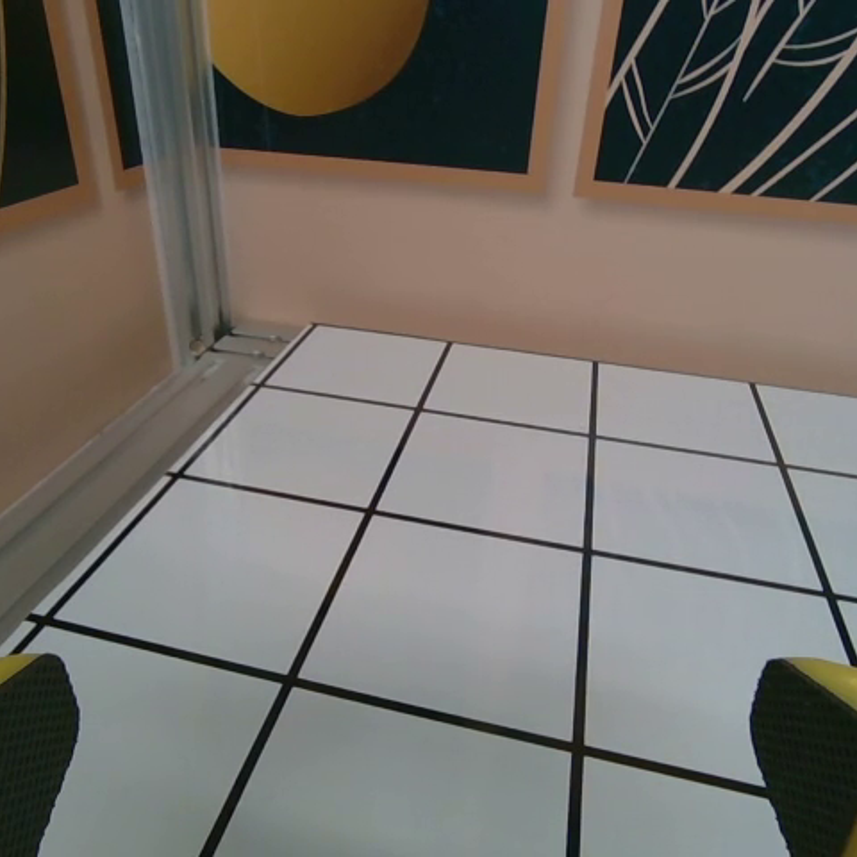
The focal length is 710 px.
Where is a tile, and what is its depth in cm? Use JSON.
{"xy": [354, 777], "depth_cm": 21.8}
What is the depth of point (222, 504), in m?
0.334
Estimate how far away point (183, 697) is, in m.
0.241
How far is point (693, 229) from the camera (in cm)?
43.9
